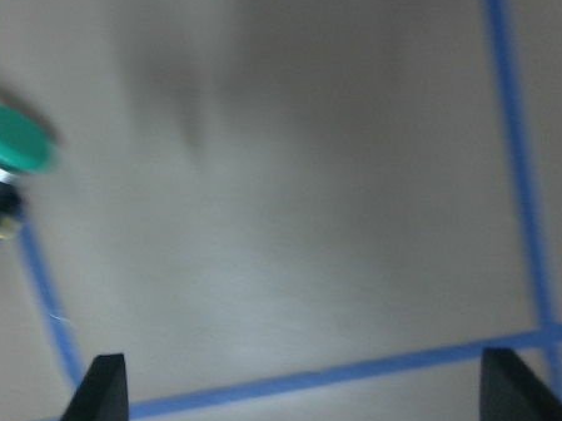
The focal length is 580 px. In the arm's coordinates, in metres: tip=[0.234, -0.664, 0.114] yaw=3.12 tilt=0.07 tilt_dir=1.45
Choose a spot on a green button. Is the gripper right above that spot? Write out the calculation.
Green button: at (6, 135)
Going straight down, the gripper lands at: (282, 228)
Error right in the picture ≈ -0.127 m
Error up in the picture ≈ 0.048 m
Picture right, in the arm's axes = (cos(yaw), sin(yaw)) = (cos(3.12), sin(3.12)) = (-1.000, 0.022)
Picture up, in the arm's axes = (-sin(yaw), cos(yaw)) = (-0.022, -1.000)
Move = error right × picture right + error up × picture up = -0.127 × (-1.000, 0.022) + 0.048 × (-0.022, -1.000) = (0.126, -0.051) m
Target = tip + move = (0.234, -0.664) + (0.126, -0.051) = (0.360, -0.715) m
Length of the move = √(0.126² + (-0.051)²) = 0.136 m
Lined up (within 0.02 m)? 0.136 ≥ 0.02, so no
